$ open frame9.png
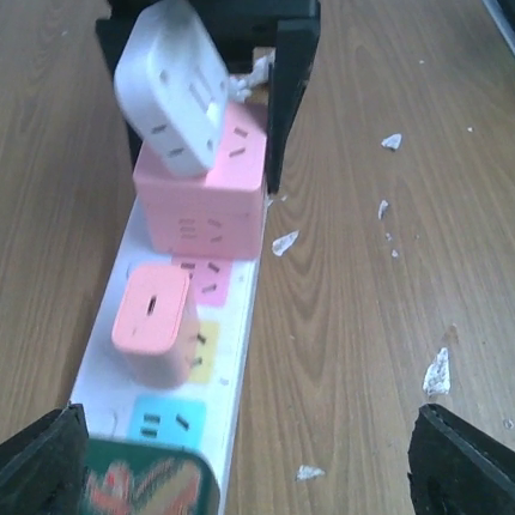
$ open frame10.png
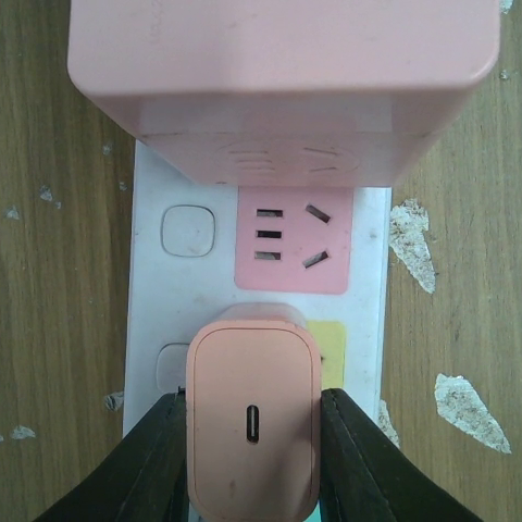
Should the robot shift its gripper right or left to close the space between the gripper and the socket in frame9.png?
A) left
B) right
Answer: A)
